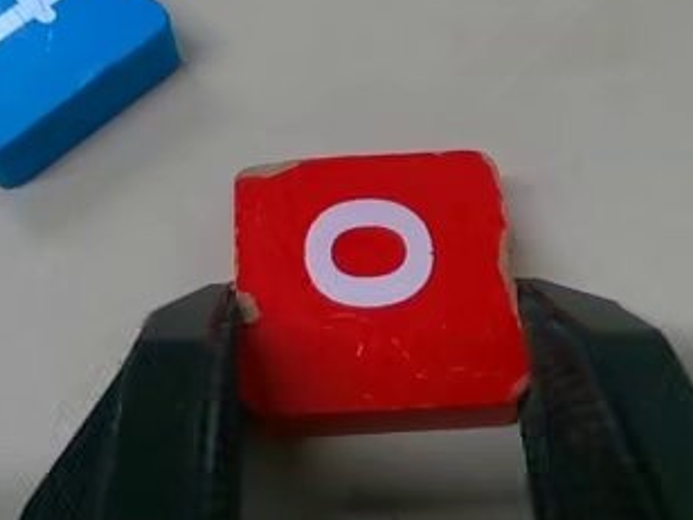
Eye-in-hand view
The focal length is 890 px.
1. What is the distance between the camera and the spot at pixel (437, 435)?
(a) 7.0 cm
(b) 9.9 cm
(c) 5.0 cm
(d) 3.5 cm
b
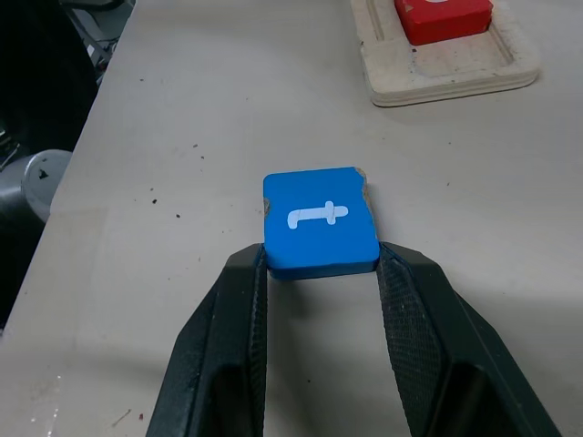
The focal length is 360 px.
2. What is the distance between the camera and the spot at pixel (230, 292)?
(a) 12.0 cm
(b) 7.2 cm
b
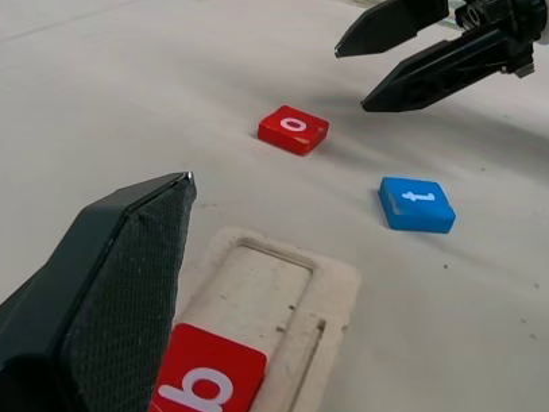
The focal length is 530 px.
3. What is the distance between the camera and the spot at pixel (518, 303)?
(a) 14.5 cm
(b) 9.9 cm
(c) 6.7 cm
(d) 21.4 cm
d
